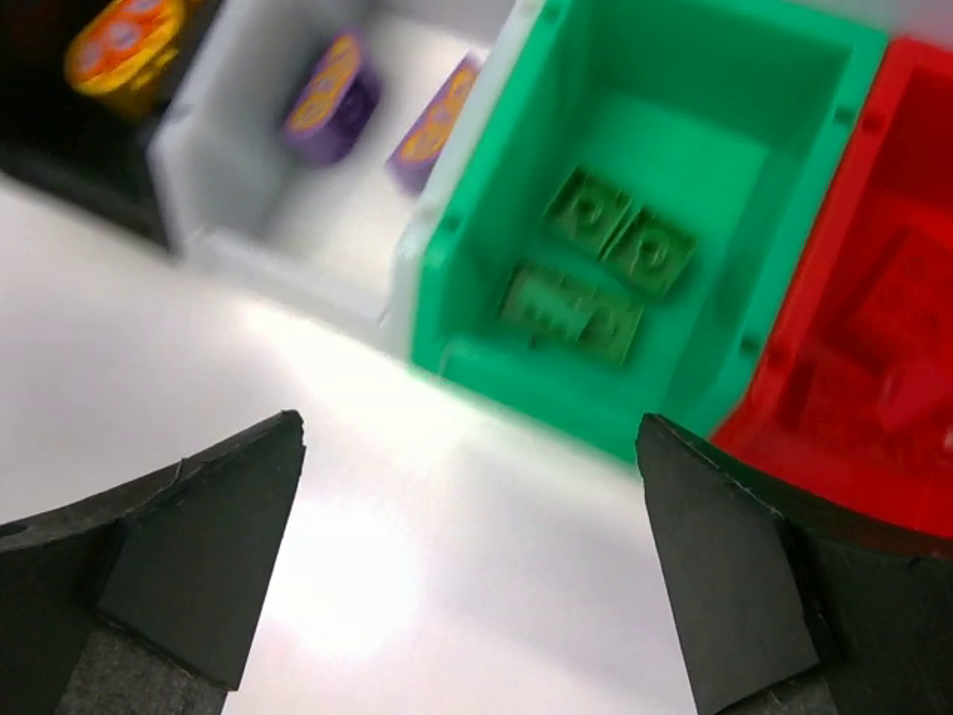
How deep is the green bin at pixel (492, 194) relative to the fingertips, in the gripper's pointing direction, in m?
0.107 m

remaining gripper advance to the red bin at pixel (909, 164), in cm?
13.9 cm

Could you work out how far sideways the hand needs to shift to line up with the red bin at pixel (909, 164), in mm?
Right by 182 mm

